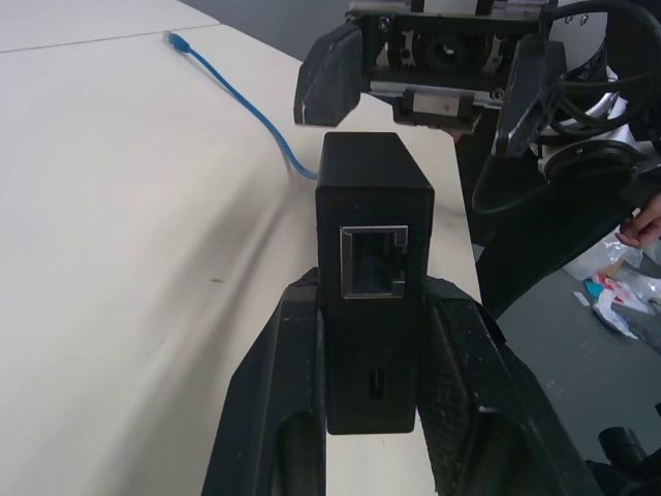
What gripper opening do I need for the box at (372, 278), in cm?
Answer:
1.9
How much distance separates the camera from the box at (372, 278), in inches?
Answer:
3.1
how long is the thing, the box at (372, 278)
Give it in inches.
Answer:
2.9
